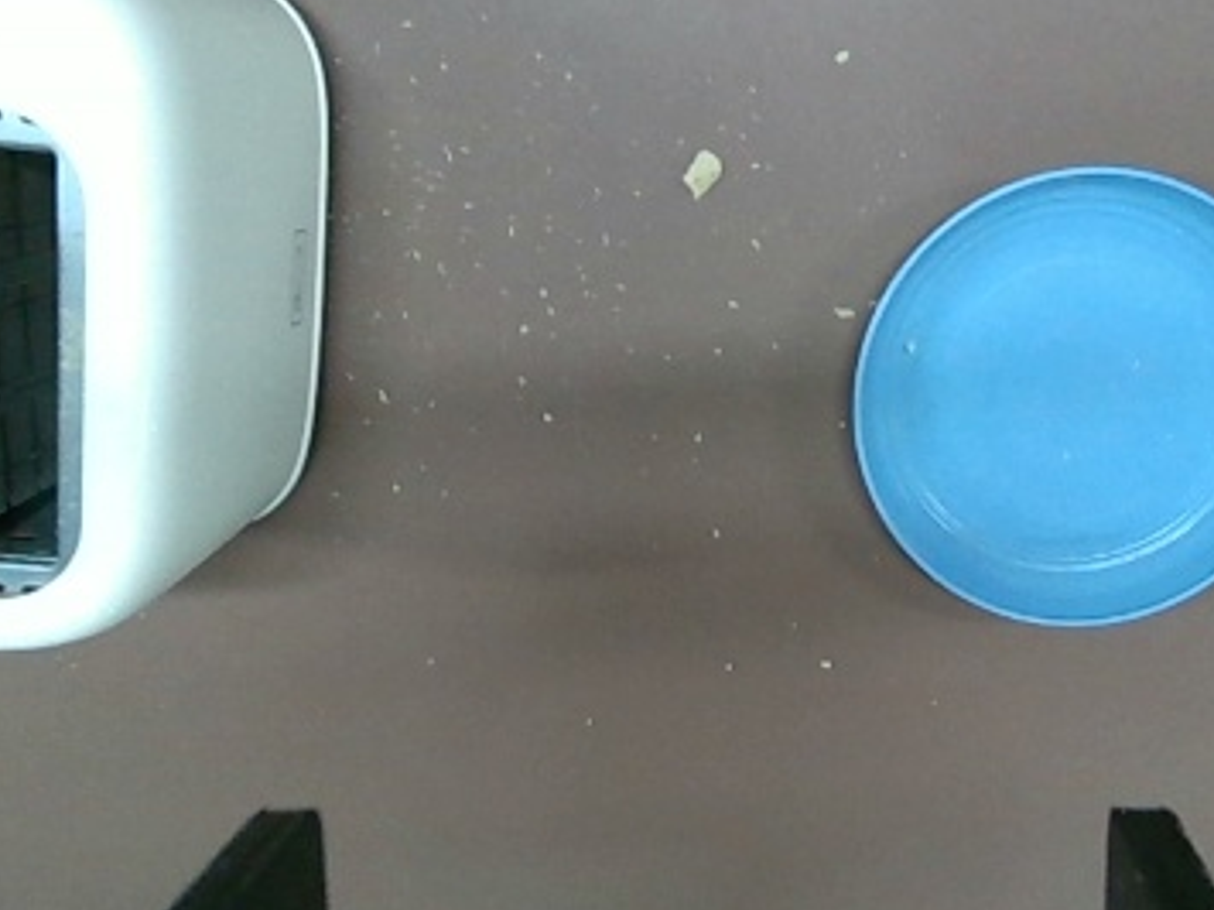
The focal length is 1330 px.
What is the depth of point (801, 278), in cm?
56.6
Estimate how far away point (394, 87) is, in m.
0.542
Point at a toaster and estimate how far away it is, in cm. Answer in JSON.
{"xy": [104, 100], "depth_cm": 38.4}
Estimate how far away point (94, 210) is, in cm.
38.8
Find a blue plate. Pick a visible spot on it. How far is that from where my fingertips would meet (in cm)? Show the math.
Where the fingertips would meet: at (721, 837), depth ~ 16.4 cm
Blue plate: at (1085, 381), depth ~ 57.5 cm
Forward = object depth - fingertip depth = 57.5 - 16.4 = 41.1 cm
Right of the fingertips ~ 13.2 cm
Down from the fingertips ~ -4.3 cm
Straight-line distance = sqrt(forward**2 + right**2 + down**2) = sqrt(41.1**2 + 13.2**2 + (-4.3)**2) = 43.4 cm
